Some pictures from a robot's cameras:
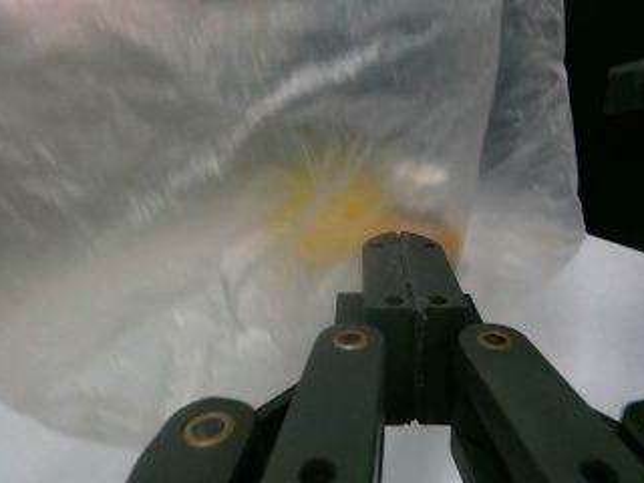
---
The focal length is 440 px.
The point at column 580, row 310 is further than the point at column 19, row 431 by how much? 0.119 m
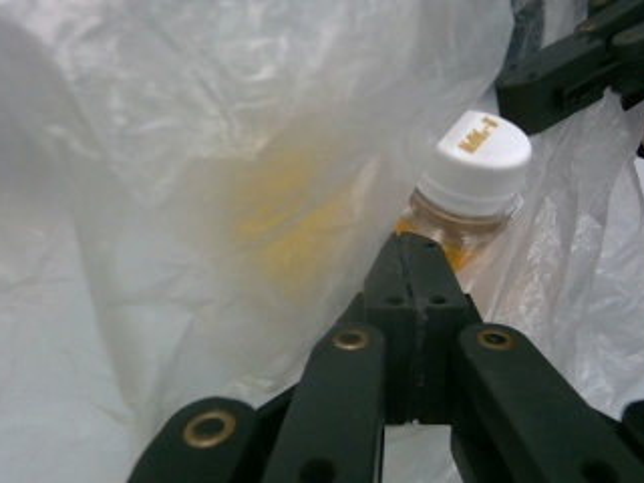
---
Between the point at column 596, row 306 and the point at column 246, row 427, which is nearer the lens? the point at column 246, row 427
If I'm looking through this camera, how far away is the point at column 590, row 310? 0.272 m
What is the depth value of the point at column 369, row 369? 0.064 m
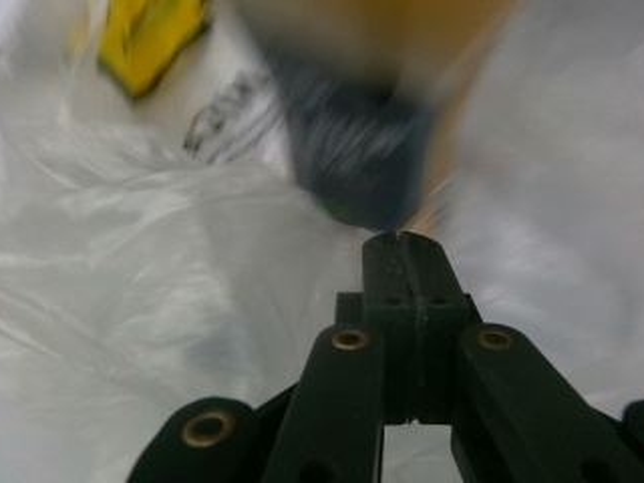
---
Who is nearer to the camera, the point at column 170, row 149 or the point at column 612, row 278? the point at column 612, row 278
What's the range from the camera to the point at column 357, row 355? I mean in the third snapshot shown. 0.068 m
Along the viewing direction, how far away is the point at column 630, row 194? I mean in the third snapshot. 0.177 m
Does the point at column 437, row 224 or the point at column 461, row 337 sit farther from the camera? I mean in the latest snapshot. the point at column 437, row 224
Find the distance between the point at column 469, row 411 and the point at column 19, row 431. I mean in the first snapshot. 0.313 m
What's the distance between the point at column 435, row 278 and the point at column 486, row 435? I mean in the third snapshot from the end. 0.033 m
